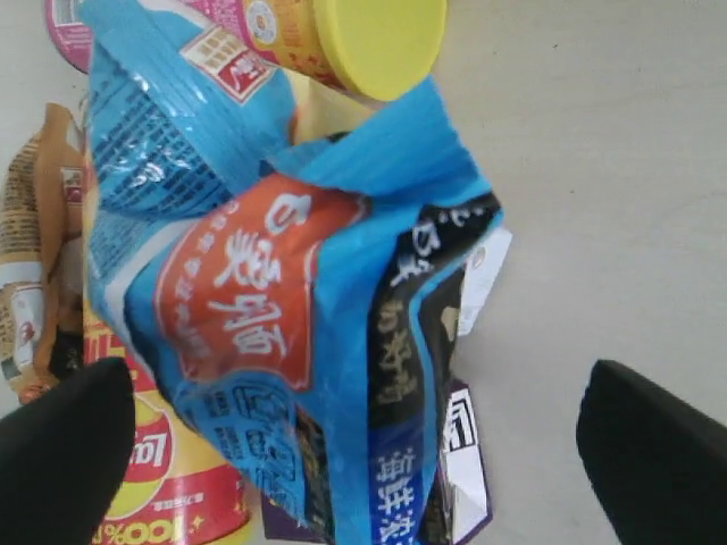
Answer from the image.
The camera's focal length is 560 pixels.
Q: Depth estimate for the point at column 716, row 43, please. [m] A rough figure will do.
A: 0.18m
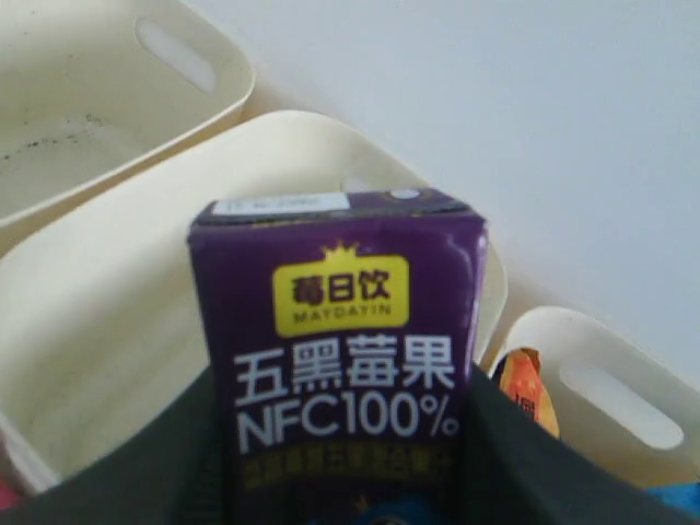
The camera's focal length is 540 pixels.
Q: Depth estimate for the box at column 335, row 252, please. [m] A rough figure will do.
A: 0.07m
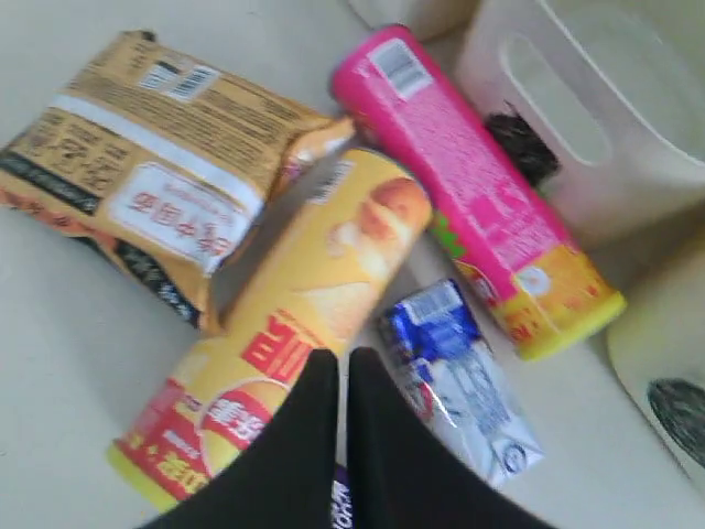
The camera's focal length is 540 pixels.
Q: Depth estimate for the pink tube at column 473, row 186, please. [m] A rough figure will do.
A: 0.32m
